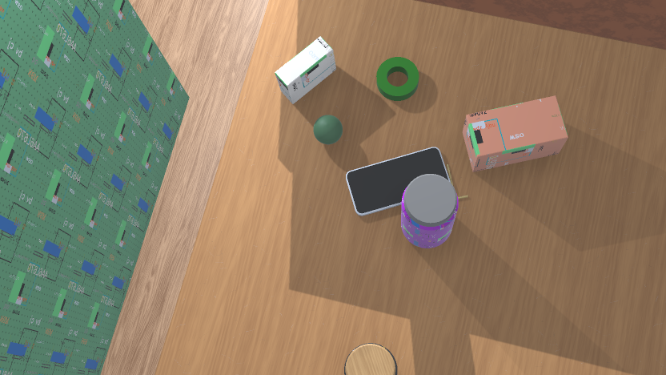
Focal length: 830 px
farther item, the point at (252, 32) vs the box near (306, 70) - The point at (252, 32).
est. distance the phone near (391, 179) to the point at (483, 147) - 144 millimeters.
the point at (252, 32) / the ball near (327, 129) distance - 966 millimeters.
the ball near (327, 129) range from camera - 1175 millimeters.
camera depth of the point at (543, 139) - 1117 millimeters.
camera-to-point at (290, 73) distance - 1172 millimeters.
point-to-point distance the jar near (428, 211)–the box near (306, 70) - 287 millimeters.
